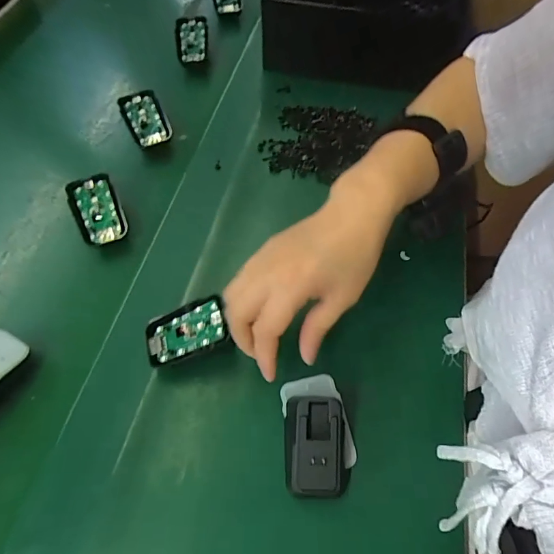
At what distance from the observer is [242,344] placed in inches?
11.35

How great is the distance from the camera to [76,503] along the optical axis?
28.2 cm

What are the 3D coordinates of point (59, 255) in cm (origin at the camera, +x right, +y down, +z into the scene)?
(-20.9, -2.1, 38.6)

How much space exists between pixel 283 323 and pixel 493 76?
0.773ft

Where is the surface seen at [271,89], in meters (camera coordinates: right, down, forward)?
(-0.007, -0.230, 0.493)

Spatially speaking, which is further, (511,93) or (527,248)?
(511,93)

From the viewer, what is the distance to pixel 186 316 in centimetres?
32.1

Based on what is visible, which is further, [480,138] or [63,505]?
[480,138]

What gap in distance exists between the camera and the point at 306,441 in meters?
0.27

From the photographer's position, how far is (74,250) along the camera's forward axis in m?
0.39

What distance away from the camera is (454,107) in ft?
1.06

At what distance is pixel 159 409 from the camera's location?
321 mm

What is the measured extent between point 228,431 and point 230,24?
551 mm

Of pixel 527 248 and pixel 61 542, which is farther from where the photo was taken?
pixel 61 542

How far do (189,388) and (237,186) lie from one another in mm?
217

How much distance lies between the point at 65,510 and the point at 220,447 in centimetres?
11.2

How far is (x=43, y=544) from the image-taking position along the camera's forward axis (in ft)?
0.87

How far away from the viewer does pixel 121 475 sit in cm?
29.8

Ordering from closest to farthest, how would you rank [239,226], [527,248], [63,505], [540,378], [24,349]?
1. [540,378]
2. [527,248]
3. [63,505]
4. [24,349]
5. [239,226]

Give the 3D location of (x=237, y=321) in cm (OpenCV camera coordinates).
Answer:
(-2.8, 3.2, 28.4)

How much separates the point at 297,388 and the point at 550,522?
0.602 ft

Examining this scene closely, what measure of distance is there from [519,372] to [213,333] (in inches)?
7.90

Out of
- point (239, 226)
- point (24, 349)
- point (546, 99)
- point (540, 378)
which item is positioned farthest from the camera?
point (239, 226)
